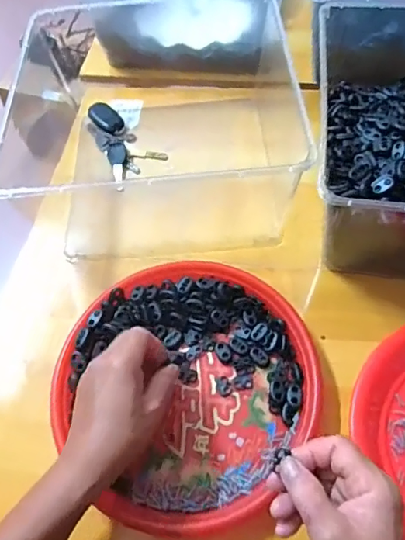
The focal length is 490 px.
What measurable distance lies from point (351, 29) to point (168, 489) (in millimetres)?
615

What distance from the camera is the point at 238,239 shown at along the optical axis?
56.0cm

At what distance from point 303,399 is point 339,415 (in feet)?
0.12

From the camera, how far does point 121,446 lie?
0.36 meters

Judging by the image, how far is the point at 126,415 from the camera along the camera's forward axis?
0.36 meters

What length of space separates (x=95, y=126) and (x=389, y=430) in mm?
502

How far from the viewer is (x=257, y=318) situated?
48.8cm

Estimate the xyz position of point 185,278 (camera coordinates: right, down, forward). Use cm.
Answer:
(-1.7, 0.8, 50.2)

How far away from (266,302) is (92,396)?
0.19 metres

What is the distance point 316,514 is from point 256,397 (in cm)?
15.1

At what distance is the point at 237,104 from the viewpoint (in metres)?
0.66

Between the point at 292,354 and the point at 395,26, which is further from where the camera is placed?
the point at 395,26

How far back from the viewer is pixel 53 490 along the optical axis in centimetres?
34.9

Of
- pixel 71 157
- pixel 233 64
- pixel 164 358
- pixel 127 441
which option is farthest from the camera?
pixel 233 64

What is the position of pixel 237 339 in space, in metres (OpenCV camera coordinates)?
(0.034, 0.067, 0.482)

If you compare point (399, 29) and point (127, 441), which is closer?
point (127, 441)

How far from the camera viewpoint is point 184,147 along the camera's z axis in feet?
2.08

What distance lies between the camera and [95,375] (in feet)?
1.23

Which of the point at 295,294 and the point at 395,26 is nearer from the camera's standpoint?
the point at 295,294

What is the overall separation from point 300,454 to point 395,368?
0.487ft

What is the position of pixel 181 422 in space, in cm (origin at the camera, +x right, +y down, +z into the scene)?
(-1.9, 13.6, 45.2)

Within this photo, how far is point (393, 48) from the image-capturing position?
25.94 inches

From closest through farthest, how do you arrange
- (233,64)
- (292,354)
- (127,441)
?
(127,441), (292,354), (233,64)
